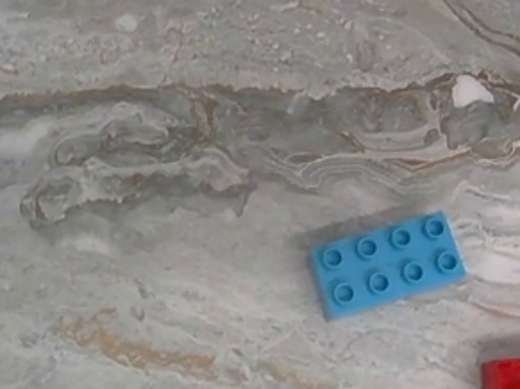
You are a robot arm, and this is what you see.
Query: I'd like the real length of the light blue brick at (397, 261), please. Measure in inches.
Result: roughly 2.6 inches
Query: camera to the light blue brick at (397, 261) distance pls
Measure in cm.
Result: roughly 31.0 centimetres
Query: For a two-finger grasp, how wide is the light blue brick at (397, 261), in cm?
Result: roughly 3.3 centimetres
